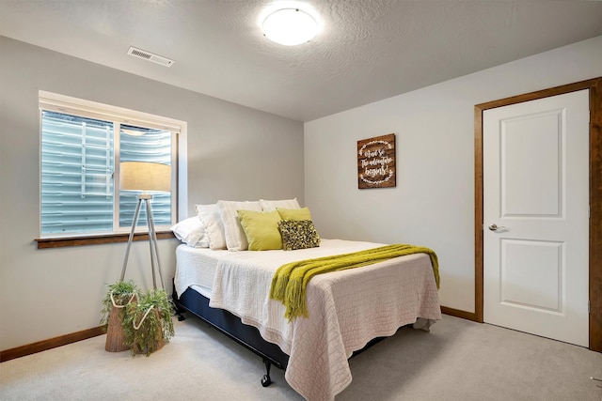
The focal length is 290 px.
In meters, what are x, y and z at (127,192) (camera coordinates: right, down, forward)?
(-1.71, -0.07, 2.87)

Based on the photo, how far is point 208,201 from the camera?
131 inches

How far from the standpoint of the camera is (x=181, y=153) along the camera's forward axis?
3.22 m

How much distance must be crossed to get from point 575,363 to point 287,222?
2.36 m

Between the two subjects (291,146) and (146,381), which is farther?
(291,146)

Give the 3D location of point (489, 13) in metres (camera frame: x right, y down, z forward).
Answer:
(1.24, -1.23, 1.92)

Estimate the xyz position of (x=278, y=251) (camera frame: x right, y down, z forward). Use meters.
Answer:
(-0.19, 0.45, 2.56)

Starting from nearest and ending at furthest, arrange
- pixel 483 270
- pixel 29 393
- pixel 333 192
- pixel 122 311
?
pixel 29 393
pixel 122 311
pixel 483 270
pixel 333 192

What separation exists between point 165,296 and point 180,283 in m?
0.57

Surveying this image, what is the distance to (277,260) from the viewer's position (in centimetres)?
209

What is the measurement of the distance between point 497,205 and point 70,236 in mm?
3798

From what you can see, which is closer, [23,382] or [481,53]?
[23,382]

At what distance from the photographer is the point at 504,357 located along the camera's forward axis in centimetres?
212

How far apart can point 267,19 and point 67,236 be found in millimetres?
2392

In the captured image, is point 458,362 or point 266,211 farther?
point 266,211

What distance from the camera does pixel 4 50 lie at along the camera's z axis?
214 cm

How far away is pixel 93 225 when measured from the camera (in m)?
2.69

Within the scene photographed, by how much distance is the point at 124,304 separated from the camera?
2.25 metres

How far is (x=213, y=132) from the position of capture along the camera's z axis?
3398 mm

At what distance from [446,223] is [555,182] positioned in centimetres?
94

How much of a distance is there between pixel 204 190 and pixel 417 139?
245 centimetres

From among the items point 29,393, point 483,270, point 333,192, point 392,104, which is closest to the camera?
point 29,393

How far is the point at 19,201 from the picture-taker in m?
2.20
